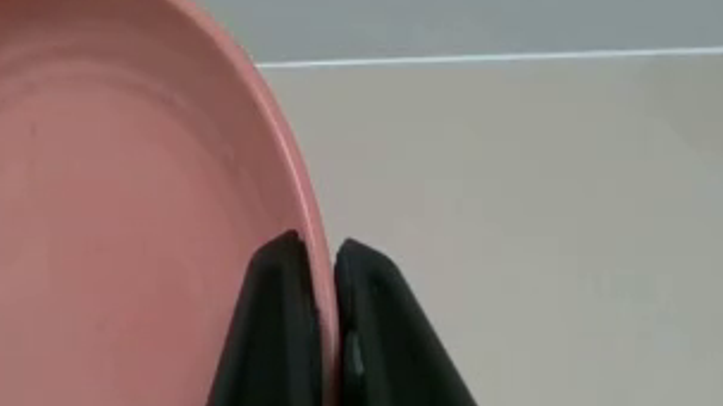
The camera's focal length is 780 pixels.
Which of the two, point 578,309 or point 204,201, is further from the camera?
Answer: Point 578,309.
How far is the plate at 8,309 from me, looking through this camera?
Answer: 16.1 cm.
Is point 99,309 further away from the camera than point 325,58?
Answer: Nope.
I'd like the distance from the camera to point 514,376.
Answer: 40.5 cm.
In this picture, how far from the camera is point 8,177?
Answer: 16.6 cm.
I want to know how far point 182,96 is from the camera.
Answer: 14.8 cm.
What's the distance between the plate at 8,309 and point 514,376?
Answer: 29.6 cm.
